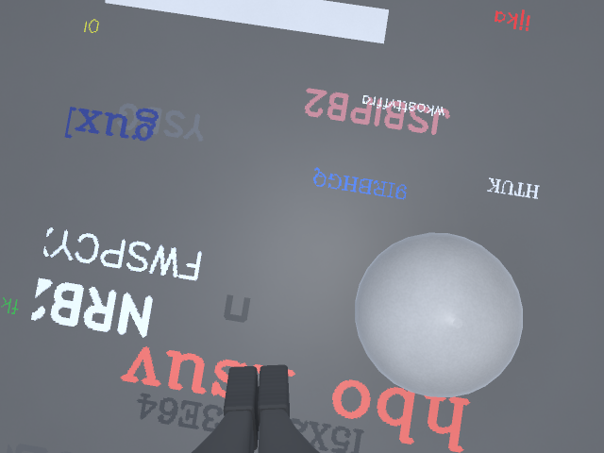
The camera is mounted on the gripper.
Q: nearer the camera? the ball at 439,314 or point 126,232
A: the ball at 439,314
Q: How far from point 131,444 is point 33,258?
A: 8.7 cm
Q: Find the distance between point 490,359 and the camera.
A: 16.1 cm
Q: Work out how far point 103,173 is from the camera's viewpoint.
A: 21.9 cm
Q: Depth to point 131,444, please.
A: 21.3 cm
Q: How far does point 33,258 lie from the point of view of this shot?
A: 21.8 cm
Q: From the ball at 439,314, how far is point 490,359?
A: 2.2 cm
